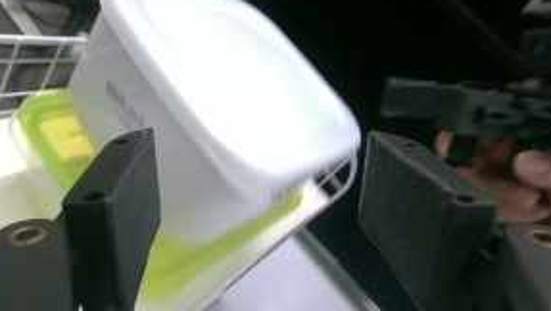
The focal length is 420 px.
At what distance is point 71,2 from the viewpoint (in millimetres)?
2034

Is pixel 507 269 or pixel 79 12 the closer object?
pixel 507 269

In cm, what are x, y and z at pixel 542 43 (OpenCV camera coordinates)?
(17.9, -7.5, 30.3)

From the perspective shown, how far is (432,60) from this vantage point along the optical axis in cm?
119.7

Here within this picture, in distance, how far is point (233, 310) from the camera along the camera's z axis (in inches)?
19.47

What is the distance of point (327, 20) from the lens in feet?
4.333

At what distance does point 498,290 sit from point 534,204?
0.896 ft

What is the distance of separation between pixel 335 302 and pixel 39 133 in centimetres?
54.2

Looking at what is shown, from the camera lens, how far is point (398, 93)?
0.927 feet

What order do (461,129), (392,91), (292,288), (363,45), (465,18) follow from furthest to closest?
(363,45)
(465,18)
(292,288)
(392,91)
(461,129)

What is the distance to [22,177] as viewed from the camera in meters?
0.208

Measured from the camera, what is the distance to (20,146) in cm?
17.3

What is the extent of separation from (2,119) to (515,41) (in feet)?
3.850

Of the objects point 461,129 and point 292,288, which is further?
point 292,288

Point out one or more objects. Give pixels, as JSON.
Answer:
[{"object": "tub", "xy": [212, 116]}]

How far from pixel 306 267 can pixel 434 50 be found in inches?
31.87

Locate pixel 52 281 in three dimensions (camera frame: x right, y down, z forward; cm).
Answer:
(-3.4, 1.9, 5.9)

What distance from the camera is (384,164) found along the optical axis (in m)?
0.111
